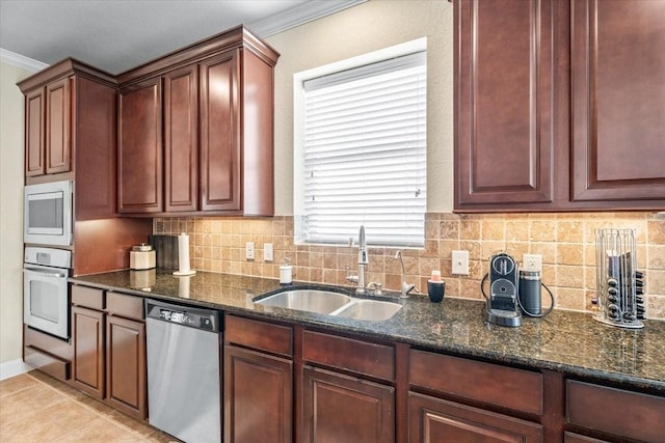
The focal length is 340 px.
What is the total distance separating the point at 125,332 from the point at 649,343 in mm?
2592

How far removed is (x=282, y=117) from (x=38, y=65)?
247 cm

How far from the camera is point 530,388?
1.05m

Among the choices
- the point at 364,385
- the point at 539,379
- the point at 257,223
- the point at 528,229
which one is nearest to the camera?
the point at 539,379

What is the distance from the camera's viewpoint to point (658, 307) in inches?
55.4

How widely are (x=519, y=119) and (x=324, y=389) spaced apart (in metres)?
1.35

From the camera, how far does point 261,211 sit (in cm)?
227

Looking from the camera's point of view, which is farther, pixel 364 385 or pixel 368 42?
pixel 368 42

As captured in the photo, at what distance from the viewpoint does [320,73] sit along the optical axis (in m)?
2.29

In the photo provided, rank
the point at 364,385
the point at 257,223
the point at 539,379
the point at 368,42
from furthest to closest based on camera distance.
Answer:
the point at 257,223 → the point at 368,42 → the point at 364,385 → the point at 539,379

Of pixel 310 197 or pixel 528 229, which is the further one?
pixel 310 197

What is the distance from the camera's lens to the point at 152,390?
6.59ft

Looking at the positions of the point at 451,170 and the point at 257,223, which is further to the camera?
the point at 257,223

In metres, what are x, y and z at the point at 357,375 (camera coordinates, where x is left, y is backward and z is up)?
(-0.10, -1.35, -0.62)

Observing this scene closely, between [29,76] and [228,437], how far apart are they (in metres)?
3.35

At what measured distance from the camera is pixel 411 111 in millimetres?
2012

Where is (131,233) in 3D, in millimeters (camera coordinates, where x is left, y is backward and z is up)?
(1731, -2898, -107)

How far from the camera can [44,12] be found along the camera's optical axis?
2285 millimetres

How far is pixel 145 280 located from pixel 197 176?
81 centimetres

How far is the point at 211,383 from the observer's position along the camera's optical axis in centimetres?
176

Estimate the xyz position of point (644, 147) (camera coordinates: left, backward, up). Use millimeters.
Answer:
(-1053, -1136, 249)

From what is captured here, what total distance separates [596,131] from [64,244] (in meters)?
3.27

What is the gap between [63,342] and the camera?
8.33 ft
